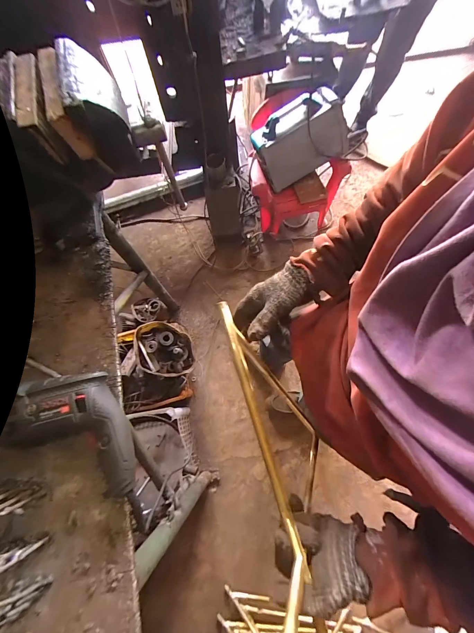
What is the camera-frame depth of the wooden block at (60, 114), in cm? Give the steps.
Opposite edges: (38, 49), (83, 160)
Real span parallel to the image plane ≈ 17.0 cm
Apparent span = √((83 − 38)² + (160 − 49)²) = 120 px
Focal length ≈ 280 px
Depth = focal length × real span ÷ apparent span = 280 × 17.0 ÷ 120 = 39.7 cm
